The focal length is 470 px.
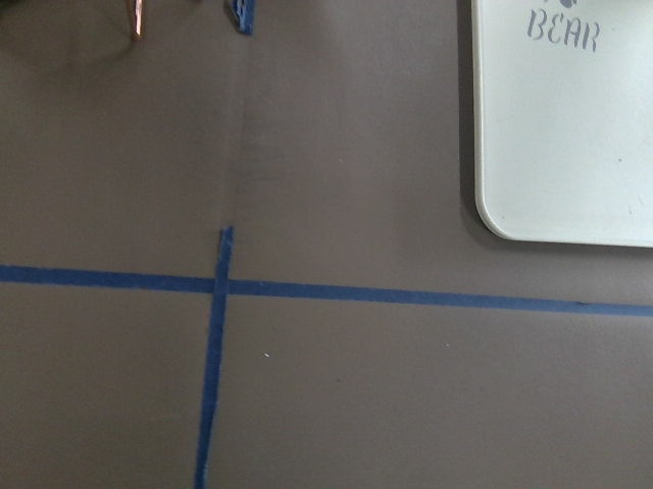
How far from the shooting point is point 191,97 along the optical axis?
0.31 m

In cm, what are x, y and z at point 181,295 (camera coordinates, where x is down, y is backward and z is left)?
(3.1, -29.9, 9.2)

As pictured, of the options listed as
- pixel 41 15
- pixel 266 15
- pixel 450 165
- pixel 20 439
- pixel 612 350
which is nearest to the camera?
pixel 20 439

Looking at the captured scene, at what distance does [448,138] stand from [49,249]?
0.29 m

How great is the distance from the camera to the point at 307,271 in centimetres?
32.7

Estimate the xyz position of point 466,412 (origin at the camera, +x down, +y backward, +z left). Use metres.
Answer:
(0.124, -0.357, -0.105)

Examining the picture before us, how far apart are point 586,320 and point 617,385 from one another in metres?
0.07

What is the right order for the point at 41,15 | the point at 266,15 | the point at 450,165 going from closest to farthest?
1. the point at 41,15
2. the point at 266,15
3. the point at 450,165

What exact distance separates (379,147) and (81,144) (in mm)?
200

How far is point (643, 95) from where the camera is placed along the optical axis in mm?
450

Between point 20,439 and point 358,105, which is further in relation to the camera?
point 358,105

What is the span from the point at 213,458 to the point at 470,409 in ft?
0.62

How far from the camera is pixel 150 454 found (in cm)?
28.4

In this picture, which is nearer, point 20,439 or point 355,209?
point 20,439

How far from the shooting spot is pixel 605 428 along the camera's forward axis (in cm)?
39.9

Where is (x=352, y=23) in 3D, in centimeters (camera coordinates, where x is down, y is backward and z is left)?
(-16.8, -35.7, -1.9)

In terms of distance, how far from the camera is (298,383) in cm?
31.8

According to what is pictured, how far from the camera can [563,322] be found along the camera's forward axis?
39.5 centimetres

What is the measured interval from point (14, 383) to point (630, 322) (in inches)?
18.50

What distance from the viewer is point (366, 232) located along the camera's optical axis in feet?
1.13

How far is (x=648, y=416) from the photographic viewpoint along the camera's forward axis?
41.6 centimetres

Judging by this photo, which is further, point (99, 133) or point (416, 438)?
point (416, 438)

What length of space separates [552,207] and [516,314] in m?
0.10
